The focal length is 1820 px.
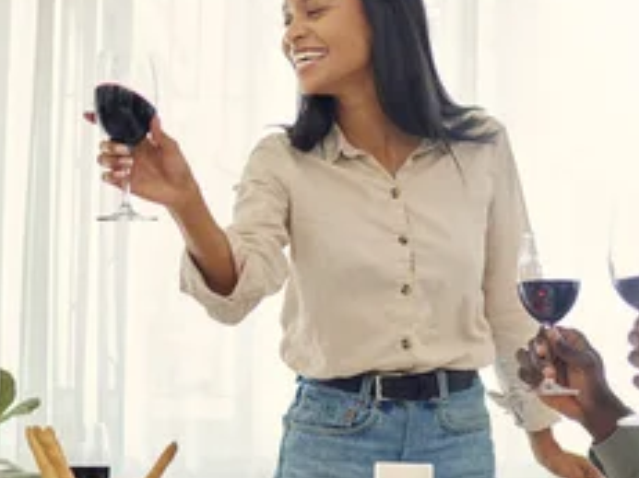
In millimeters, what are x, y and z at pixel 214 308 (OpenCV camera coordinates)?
(-165, 109, 2859)

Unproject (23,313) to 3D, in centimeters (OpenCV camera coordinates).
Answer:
(-80, 20, 489)

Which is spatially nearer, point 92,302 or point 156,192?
point 156,192

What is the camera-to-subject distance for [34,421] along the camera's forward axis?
482cm

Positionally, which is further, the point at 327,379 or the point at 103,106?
the point at 327,379

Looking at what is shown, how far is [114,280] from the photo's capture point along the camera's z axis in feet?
16.0

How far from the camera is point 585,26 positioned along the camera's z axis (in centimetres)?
494

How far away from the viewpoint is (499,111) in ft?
16.0

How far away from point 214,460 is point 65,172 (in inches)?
34.5

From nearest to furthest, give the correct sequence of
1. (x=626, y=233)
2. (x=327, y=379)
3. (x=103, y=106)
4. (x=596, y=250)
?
(x=626, y=233) → (x=103, y=106) → (x=327, y=379) → (x=596, y=250)

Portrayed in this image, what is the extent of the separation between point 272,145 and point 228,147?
185 centimetres

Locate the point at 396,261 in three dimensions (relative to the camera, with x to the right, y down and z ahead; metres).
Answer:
(0.13, 0.04, 3.01)

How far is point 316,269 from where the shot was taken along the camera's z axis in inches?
119

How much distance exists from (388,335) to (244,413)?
76.2 inches

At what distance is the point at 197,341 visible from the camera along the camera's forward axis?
4.86 m

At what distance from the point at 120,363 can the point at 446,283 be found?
6.60ft

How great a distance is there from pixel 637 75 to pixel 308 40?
6.81 ft

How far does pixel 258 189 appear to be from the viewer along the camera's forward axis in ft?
9.93

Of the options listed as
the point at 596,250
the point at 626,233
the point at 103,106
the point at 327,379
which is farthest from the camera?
the point at 596,250

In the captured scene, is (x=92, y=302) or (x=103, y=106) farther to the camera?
(x=92, y=302)

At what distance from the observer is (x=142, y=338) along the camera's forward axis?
4.89 m

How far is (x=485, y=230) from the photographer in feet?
10.2

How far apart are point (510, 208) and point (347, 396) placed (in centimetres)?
47
